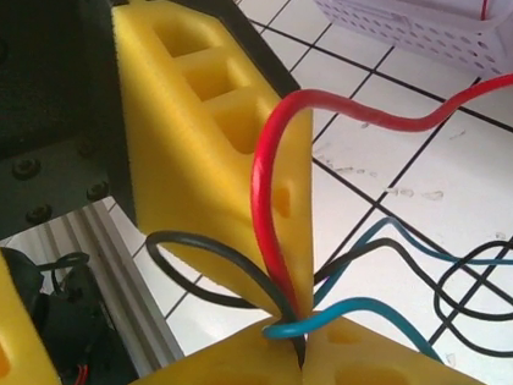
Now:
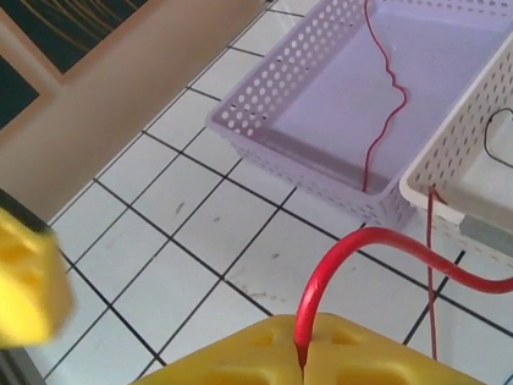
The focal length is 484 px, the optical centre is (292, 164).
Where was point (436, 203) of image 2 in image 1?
out of view
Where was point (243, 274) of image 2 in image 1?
[328, 148]
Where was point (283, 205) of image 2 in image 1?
[377, 69]
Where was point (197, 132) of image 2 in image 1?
[283, 4]
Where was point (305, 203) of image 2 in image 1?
[404, 63]
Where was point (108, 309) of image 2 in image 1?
hidden
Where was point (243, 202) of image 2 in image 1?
[331, 70]
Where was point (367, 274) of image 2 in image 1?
[479, 138]
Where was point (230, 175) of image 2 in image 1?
[317, 43]
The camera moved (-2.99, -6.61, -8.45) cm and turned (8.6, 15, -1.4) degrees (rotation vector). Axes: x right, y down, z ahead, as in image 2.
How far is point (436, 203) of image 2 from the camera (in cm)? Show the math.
Match in image 1: out of view, so can't triangulate
Estimated depth ~ 38.4 cm
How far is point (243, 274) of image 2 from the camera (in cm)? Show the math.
Match in image 1: (328, 148)
Lens distortion: small
Corrected for the turn = (328, 148) rotated by (-8.6, -15, 1.4) degrees = (199, 221)
Disparity in y = 221 - 274 = -53 px
Pixels from centre = 221 - 164 = 57 px
Depth = (focal length * move down - pixels from centre * move ahead) / disparity = (484 * (-6.61) - 57 * (-8.45)) / (-53) = (-3199.24 - (-481.65)) / (-53) = -2717.59 / (-53) = 51.3 cm
